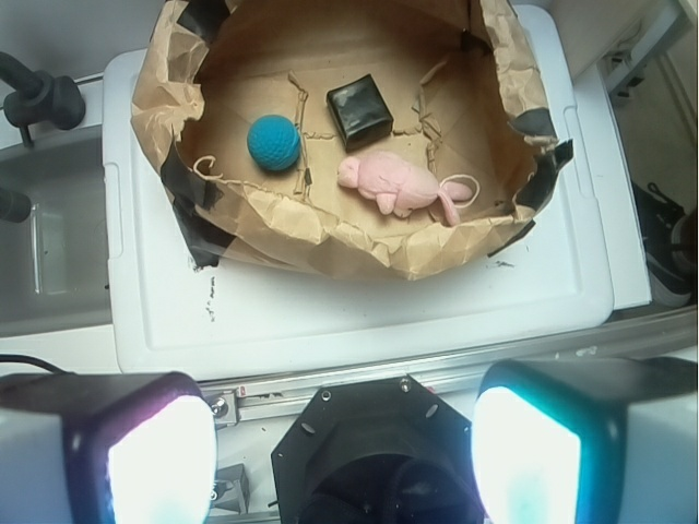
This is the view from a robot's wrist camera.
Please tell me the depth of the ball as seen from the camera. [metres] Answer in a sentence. The distance between the camera and the ball comes out to 0.282 metres.
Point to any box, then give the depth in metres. x=360, y=109, 0.292 metres
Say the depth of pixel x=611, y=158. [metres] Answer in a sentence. Pixel x=611, y=158 appears at a camera distance of 0.312 metres.
